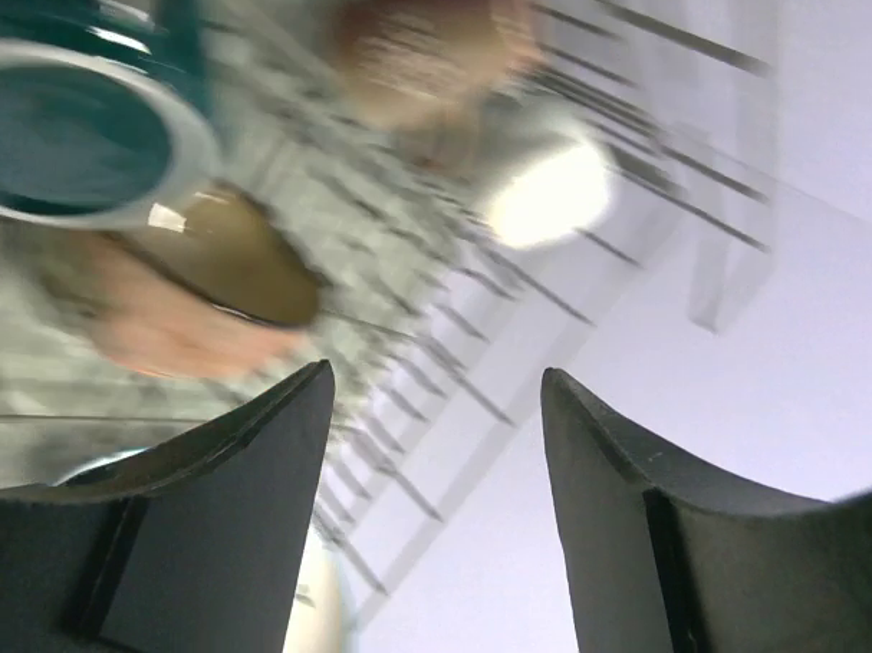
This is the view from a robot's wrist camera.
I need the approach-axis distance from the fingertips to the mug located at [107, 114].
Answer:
5.0 cm.
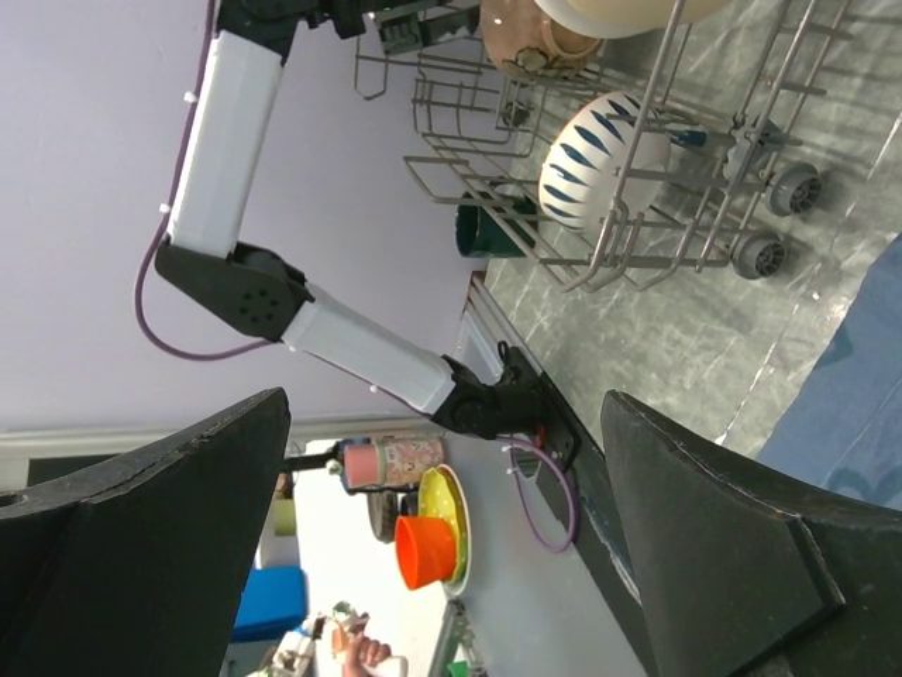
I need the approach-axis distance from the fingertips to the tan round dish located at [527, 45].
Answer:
43.5 cm.
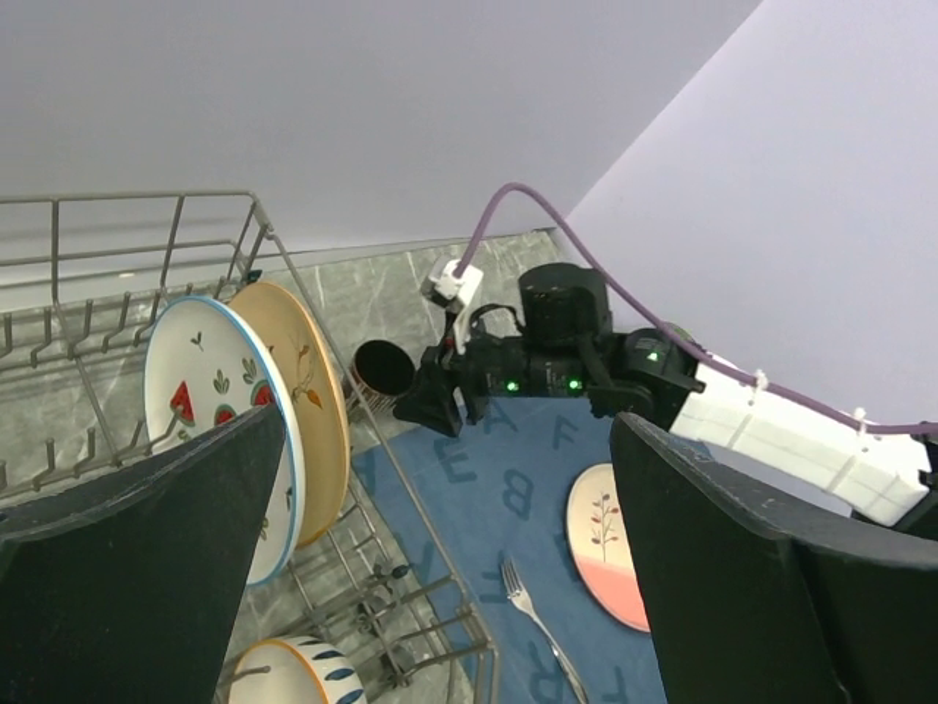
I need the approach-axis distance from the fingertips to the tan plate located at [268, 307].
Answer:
20.6 cm.
